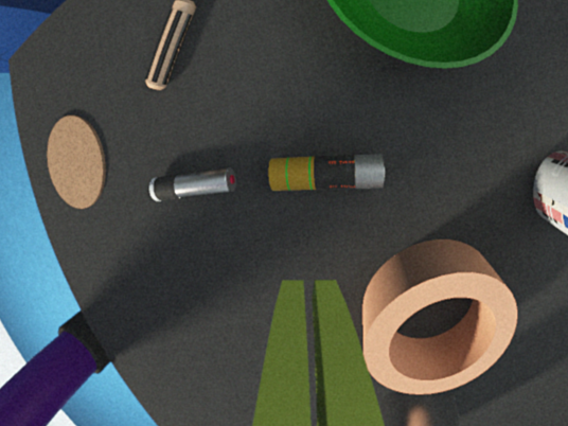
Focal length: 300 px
Q: What's the distance to the bowl at column 423, row 0 from the camera position? Give it in meters. Digits only.
A: 0.14
Q: The mug at column 423, row 424 vs the screwdriver at column 175, row 32: is the first one nearer the camera? Return a boolean.
A: False
Q: The coaster at column 76, row 161 and the mug at column 423, row 424: distance? Give it in meters. Digits only.
A: 0.40
Q: Looking from the camera, how much further away is the point at column 9, row 167 than the coaster at column 76, row 161? Give it in meters. Digits only.
A: 1.24
Q: Give me the range from the camera to the point at column 147, row 367. Give it in meters. Digits only.
A: 0.31
Q: Roughly how far is the screwdriver at column 175, row 32 from the battery at column 326, row 172 in the actual scene? Give it in meters. Digits only.
A: 0.14
